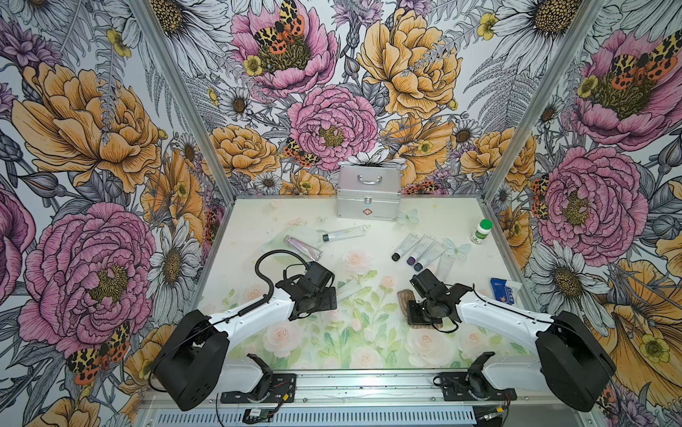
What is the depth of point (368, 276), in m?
0.98
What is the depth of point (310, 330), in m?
0.86
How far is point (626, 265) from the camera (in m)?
0.65
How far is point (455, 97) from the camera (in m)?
0.92
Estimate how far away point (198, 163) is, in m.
1.02
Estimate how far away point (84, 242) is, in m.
0.58
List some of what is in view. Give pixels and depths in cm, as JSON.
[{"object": "white bottle green cap", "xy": [483, 230], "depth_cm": 101.7}]
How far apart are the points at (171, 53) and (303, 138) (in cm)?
46.7
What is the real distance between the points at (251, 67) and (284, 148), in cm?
30.4
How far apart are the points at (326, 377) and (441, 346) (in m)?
0.36
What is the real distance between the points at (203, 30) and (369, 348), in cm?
105.9
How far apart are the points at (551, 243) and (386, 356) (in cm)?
65.2
